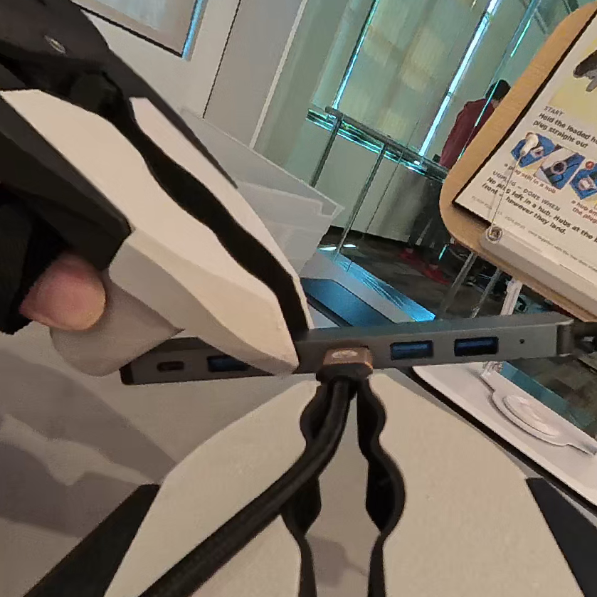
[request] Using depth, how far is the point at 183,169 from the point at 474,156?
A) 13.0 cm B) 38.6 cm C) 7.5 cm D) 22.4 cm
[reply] B) 38.6 cm
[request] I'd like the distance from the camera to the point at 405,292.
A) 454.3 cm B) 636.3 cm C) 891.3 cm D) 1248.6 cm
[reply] A) 454.3 cm
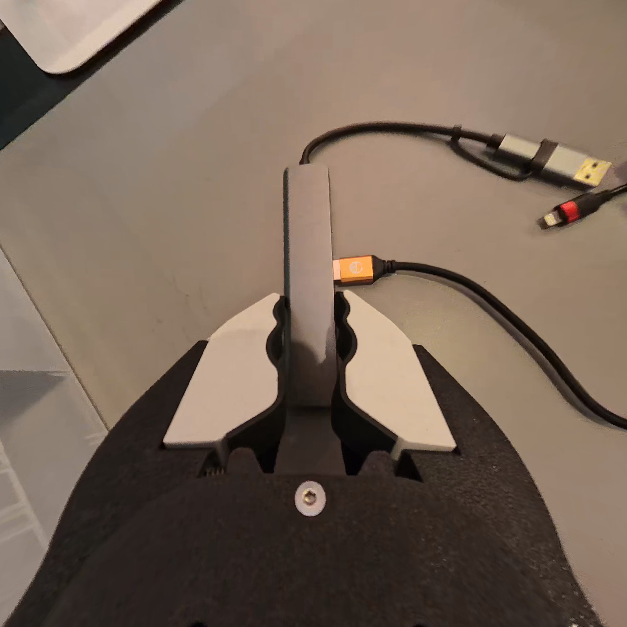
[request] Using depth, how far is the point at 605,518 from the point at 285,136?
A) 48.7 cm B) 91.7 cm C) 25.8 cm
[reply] C) 25.8 cm
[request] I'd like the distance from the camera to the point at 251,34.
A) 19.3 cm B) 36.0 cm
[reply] A) 19.3 cm
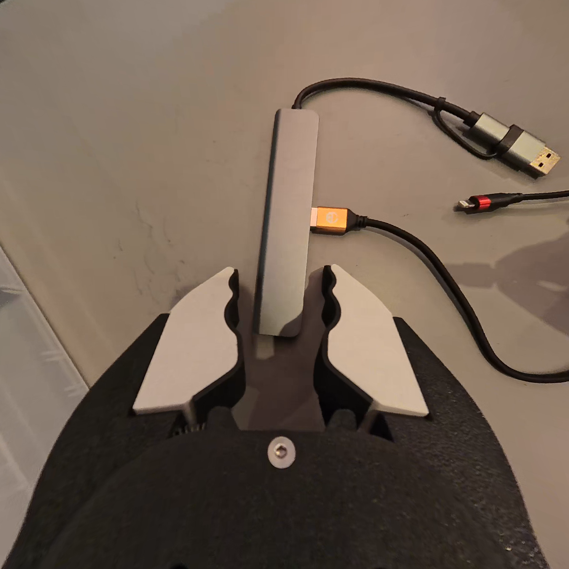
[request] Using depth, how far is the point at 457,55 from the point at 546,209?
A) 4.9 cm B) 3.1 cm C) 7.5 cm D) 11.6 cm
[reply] D) 11.6 cm
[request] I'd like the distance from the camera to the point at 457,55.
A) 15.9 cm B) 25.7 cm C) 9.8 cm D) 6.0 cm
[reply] A) 15.9 cm
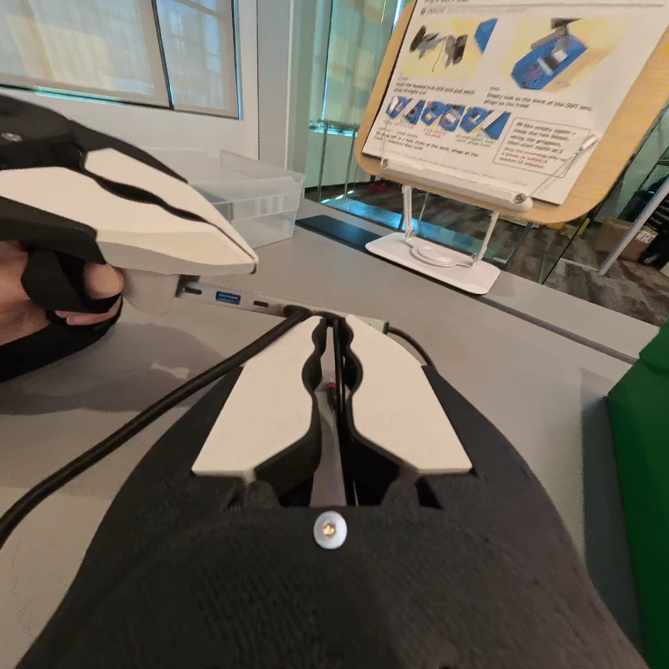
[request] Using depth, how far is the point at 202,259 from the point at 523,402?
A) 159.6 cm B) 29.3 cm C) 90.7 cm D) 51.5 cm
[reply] B) 29.3 cm
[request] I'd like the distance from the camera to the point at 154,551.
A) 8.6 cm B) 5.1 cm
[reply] B) 5.1 cm
